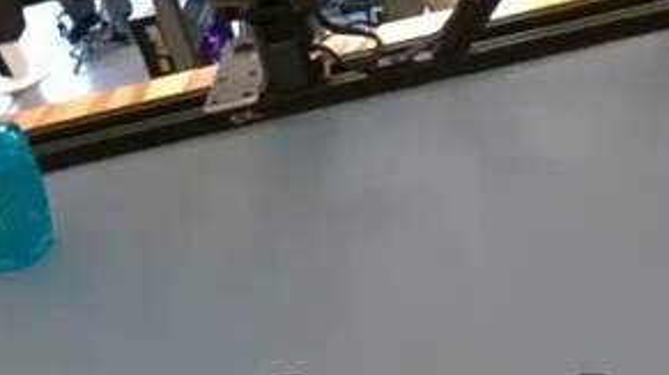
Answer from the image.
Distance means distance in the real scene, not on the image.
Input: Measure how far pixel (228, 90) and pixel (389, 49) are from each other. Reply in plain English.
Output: The distance is about 15.4 cm.
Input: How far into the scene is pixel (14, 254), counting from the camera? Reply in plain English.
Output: Somewhere near 55.5 cm.
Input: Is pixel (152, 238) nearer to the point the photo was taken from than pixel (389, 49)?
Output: Yes.
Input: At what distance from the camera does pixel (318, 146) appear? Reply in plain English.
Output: It's roughly 62.1 cm from the lens.
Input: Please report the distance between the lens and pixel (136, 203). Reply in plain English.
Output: That's 60.8 cm.
